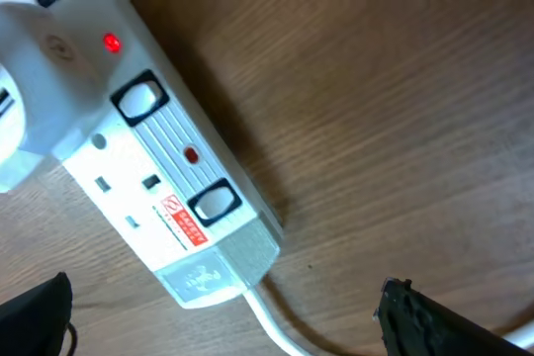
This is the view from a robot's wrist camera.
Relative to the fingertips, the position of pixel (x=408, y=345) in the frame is lower.
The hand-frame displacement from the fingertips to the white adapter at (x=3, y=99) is 7.1 centimetres left, 5.2 centimetres up and 3.0 centimetres forward.
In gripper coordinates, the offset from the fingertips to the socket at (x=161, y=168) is 2.8 centimetres left, 1.7 centimetres up and 5.6 centimetres forward.
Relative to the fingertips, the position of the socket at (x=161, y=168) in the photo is higher.
